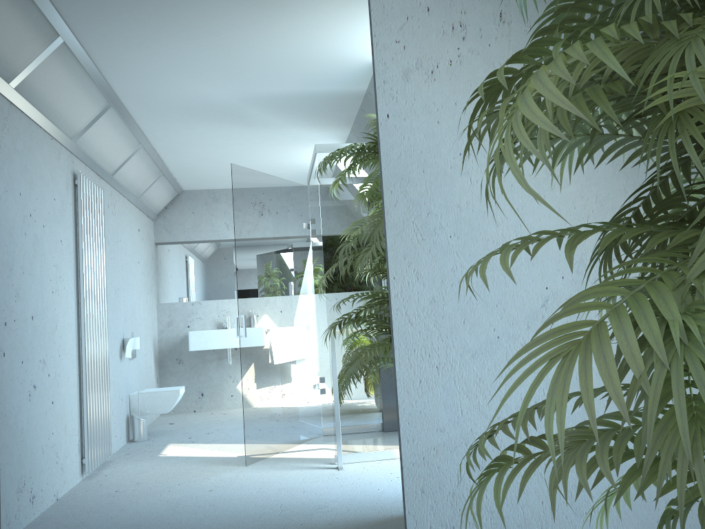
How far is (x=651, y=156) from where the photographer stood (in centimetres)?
102

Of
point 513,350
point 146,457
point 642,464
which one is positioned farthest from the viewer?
point 513,350

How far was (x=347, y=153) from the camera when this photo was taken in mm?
1836

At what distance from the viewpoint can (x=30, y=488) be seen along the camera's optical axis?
1.64m

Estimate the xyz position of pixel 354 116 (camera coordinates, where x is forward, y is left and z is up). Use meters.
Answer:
(1.85, -0.01, 0.45)

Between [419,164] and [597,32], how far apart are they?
0.99m

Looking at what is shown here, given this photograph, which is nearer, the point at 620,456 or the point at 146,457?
the point at 620,456

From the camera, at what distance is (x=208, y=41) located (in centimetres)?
181

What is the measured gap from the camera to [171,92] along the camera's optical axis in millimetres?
1787

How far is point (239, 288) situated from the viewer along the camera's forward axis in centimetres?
176

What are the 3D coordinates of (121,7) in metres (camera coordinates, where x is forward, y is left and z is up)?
(1.79, 0.68, 0.75)

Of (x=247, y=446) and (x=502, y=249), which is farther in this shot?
(x=247, y=446)

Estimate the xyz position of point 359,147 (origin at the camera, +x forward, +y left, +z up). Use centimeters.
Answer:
(184, -2, 35)

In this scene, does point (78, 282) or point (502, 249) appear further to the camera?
point (78, 282)

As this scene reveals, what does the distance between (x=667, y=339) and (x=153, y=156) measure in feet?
5.00

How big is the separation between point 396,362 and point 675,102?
1.11 meters

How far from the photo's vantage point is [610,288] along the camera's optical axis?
0.65 metres

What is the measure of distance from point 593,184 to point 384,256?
70 cm

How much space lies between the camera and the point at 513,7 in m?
1.93

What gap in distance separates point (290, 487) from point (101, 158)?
1079 millimetres

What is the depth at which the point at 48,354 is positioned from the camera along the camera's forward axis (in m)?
1.68

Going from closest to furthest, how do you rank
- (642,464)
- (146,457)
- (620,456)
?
(620,456)
(642,464)
(146,457)

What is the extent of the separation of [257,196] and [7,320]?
764 millimetres
